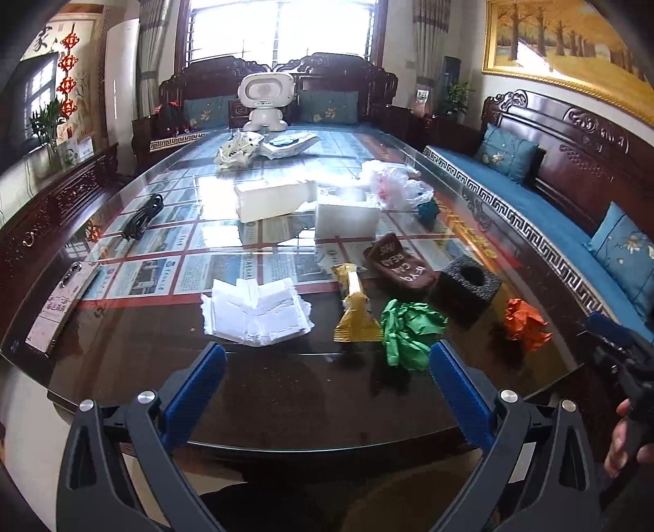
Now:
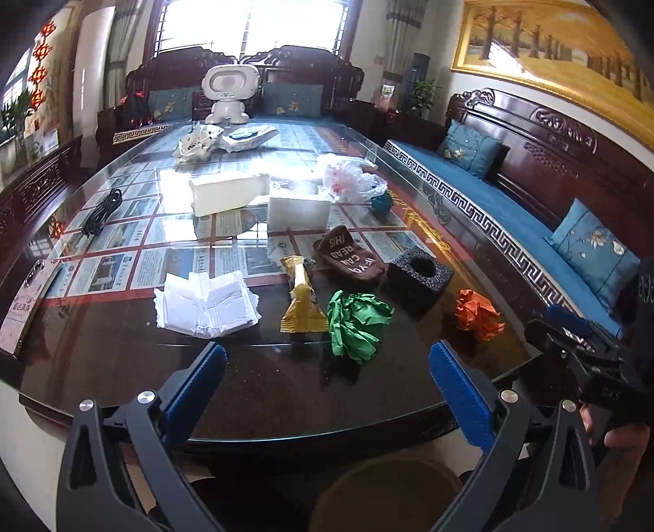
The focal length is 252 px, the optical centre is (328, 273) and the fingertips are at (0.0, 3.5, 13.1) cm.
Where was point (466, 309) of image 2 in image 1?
[515, 319]
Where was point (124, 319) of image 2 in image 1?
[162, 324]
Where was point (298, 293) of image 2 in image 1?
[353, 301]
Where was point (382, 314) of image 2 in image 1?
[436, 324]
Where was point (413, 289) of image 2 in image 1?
[459, 298]
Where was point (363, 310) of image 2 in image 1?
[417, 319]
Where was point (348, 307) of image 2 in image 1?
[401, 317]
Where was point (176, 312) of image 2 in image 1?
[224, 319]
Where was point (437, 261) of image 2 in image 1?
[485, 269]
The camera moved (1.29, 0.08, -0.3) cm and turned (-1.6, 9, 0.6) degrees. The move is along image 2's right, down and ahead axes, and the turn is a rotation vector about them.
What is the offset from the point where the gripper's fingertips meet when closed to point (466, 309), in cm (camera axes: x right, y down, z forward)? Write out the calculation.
In image 1: (515, 319)
Lens distortion: too large to triangulate
Depth by eye ≈ 24.0 cm
Right of the camera ≈ 14.9 cm
Down from the camera ≈ 3.9 cm
Offset = (right, down, depth) - fingertips = (14.9, 3.9, 24.0) - (0.0, 3.5, 13.1) = (14.9, 0.4, 10.9) cm
Between the fingers? no
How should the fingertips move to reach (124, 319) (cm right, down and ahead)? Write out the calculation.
In image 1: (162, 324)
Lens distortion: too large to triangulate
Depth by eye ≈ 18.7 cm
Right of the camera ≈ -20.3 cm
Down from the camera ≈ 4.6 cm
Offset = (right, down, depth) - fingertips = (-20.3, 4.6, 18.7) - (0.0, 3.5, 13.1) = (-20.3, 1.1, 5.6) cm
Between the fingers? no
